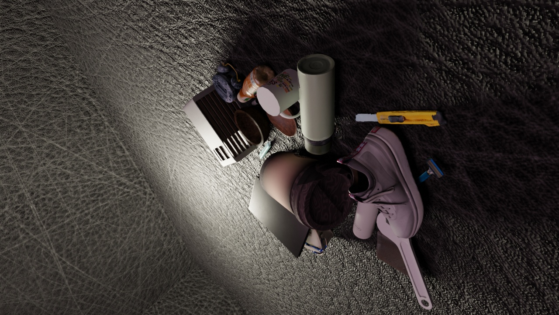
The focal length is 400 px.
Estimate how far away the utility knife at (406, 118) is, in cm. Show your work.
Edges: (355, 118), (444, 118)
Physical size across the view ≈ 17.0 cm
Size in the image = 444 - 355 = 89 px
Depth = focal length · physical size / size in the image = 400 · 17.0 / 89 = 76.4 cm
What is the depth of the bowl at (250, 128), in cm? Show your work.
Edges: (243, 107), (262, 144)
Physical size across the view ≈ 11.8 cm
Size in the image = √((262 - 243)² + (144 - 107)²) = 42 px
Depth = focal length · physical size / size in the image = 400 · 11.8 / 42 = 112.4 cm
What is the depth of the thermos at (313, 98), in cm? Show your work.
Edges: (316, 53), (316, 154)
Physical size across the view ≈ 22.0 cm
Size in the image = 154 - 53 = 101 px
Depth = focal length · physical size / size in the image = 400 · 22.0 / 101 = 87.1 cm
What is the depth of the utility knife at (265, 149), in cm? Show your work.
Edges: (270, 140), (260, 158)
Physical size across the view ≈ 6.3 cm
Size in the image = √((270 - 260)² + (158 - 140)²) = 21 px
Depth = focal length · physical size / size in the image = 400 · 6.3 / 21 = 120.0 cm
